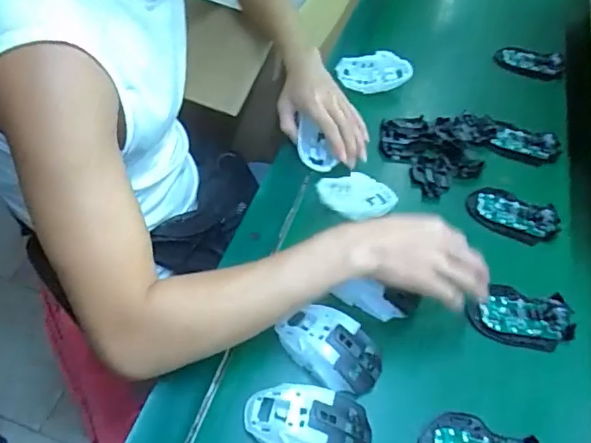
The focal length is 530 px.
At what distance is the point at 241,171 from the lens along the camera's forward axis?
32.39 inches

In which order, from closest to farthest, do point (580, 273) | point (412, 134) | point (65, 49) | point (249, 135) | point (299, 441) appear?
point (65, 49) < point (299, 441) < point (580, 273) < point (412, 134) < point (249, 135)

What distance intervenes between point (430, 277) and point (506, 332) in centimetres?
15.8

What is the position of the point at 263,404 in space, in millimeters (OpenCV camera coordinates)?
(-31, 172, 503)

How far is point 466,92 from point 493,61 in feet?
0.435

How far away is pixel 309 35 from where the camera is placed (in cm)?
91.8

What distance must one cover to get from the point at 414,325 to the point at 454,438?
12.1cm

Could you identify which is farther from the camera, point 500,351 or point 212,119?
point 212,119

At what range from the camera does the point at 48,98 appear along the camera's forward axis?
17.44 inches

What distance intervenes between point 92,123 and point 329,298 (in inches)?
11.82

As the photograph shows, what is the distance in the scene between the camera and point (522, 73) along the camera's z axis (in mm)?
919

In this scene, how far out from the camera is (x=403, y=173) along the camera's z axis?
2.433 feet

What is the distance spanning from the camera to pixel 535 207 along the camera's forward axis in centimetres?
70.1

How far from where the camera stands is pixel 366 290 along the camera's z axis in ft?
1.924

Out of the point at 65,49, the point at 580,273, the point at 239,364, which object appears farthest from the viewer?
the point at 580,273

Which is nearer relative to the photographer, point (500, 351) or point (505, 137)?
point (500, 351)

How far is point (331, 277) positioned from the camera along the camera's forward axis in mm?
501

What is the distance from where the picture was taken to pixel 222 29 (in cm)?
87.9

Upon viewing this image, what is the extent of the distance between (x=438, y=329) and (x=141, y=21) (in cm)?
44.9

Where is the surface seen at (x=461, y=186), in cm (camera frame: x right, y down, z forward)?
(22.8, -4.9, 73.6)

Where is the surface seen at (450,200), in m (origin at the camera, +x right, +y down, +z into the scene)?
(0.209, -0.029, 0.723)

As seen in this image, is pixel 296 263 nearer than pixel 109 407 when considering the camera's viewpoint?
Yes

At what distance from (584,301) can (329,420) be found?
0.362 meters
